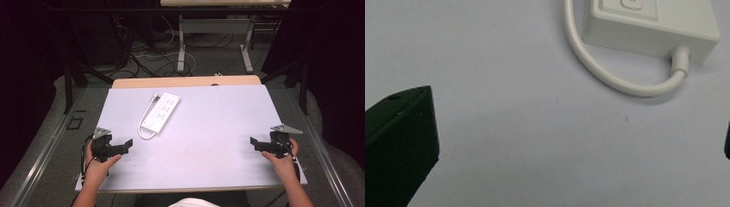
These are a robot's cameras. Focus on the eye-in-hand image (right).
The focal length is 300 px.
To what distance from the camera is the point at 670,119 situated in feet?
0.571

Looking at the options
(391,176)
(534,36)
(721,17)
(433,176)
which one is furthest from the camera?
(721,17)

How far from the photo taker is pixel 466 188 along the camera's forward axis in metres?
0.140

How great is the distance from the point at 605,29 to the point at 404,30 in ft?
0.409

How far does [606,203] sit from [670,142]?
53 mm

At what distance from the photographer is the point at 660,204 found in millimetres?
146

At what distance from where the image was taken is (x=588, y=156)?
0.155 meters

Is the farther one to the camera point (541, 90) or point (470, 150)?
point (541, 90)

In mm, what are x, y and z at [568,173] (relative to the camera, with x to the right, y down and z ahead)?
(11, 35, 149)

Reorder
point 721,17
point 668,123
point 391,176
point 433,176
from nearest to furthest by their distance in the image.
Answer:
point 391,176 < point 433,176 < point 668,123 < point 721,17

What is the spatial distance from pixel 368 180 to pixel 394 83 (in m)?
0.113

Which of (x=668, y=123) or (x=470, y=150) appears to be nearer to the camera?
(x=470, y=150)

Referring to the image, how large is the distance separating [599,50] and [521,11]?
0.201 ft

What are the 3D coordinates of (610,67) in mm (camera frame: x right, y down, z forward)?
(41, -24, 190)

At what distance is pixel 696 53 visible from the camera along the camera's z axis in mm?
191

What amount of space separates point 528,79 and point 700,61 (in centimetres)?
11.8

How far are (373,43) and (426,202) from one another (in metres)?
0.101

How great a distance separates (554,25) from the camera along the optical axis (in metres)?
0.204

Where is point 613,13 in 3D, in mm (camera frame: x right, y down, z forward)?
(41, -56, 182)

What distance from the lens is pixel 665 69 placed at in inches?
7.66

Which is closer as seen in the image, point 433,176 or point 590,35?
point 433,176

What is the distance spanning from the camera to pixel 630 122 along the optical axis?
0.556ft

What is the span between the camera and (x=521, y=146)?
6.06 inches
